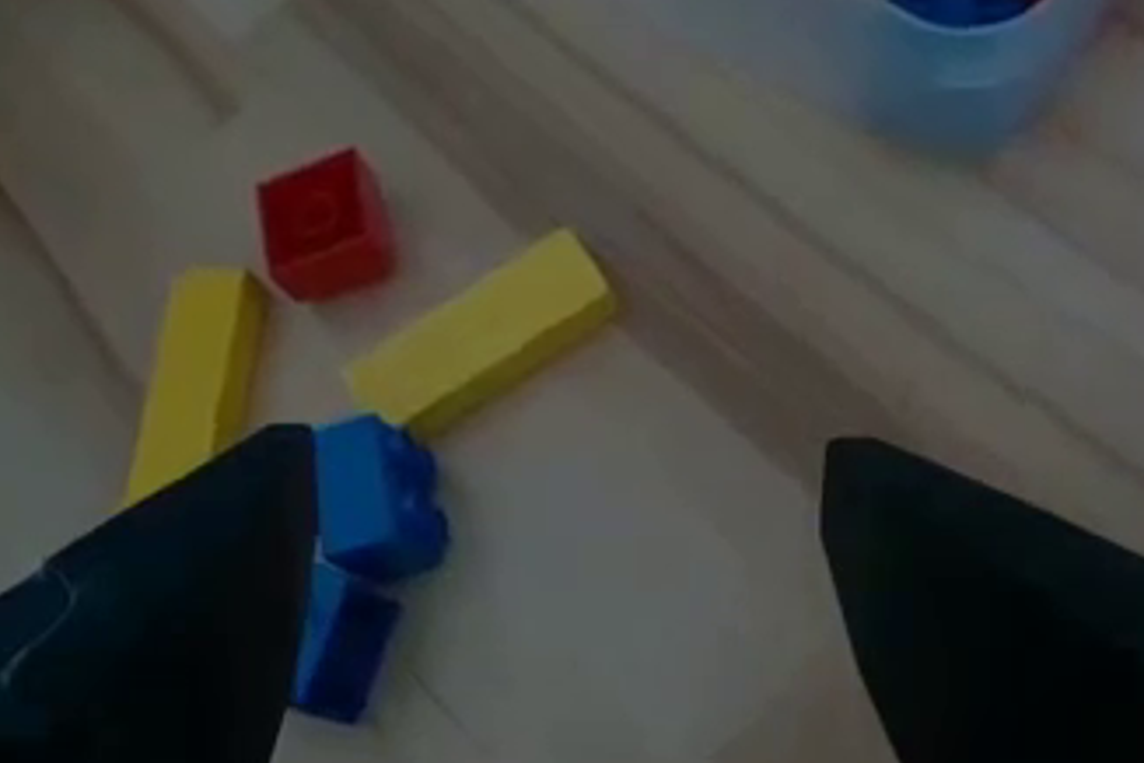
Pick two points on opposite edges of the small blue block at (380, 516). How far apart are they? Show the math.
Real size ≈ 4.0 cm
Endpoints: (359, 416), (393, 577)
Size in pixels = √((393 − 359)² + (577 − 416)²) = 165 px
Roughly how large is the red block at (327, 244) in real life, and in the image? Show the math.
Real size ≈ 3.8 cm
Endpoints: (304, 165), (342, 293)
Size in pixels = √((342 − 304)² + (293 − 165)²) = 134 px
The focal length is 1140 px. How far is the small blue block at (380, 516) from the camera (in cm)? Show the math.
Depth = focal length × real size / size in pixels = 1140 × 4.0 / 165 = 27.6 cm
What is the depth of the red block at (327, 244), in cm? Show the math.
Depth = focal length × real size / size in pixels = 1140 × 3.8 / 134 = 32.3 cm
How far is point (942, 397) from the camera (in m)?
0.26
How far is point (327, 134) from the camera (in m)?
0.36
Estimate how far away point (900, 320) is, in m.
0.28
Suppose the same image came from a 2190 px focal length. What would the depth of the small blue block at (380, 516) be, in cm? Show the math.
Depth = focal length × real size / size in pixels = 2190 × 4.0 / 165 = 53.1 cm
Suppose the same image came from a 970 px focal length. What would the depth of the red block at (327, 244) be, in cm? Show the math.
Depth = focal length × real size / size in pixels = 970 × 3.8 / 134 = 27.5 cm
